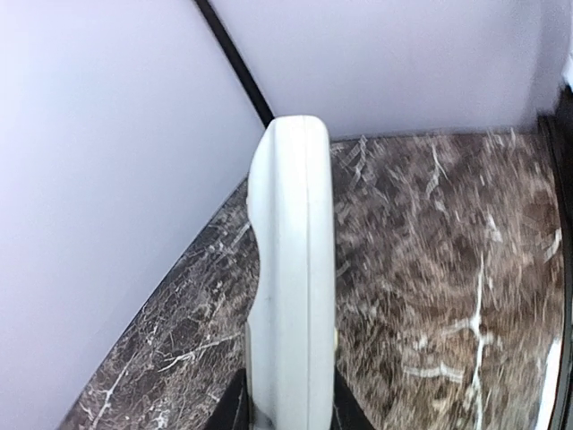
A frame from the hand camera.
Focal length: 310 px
Which is at less depth: the surface at x=464, y=203 or the surface at x=94, y=128?
Answer:
the surface at x=464, y=203
At what distance from the camera does the surface at x=149, y=88 appear? Round it.
Answer:
0.62 m
From where this photo was taken, how far away is the surface at x=116, y=234? Round it.
Answer:
0.58 m
Could you estimate how far the surface at x=436, y=116 is from the camera? Round it.
Answer:
0.62 m
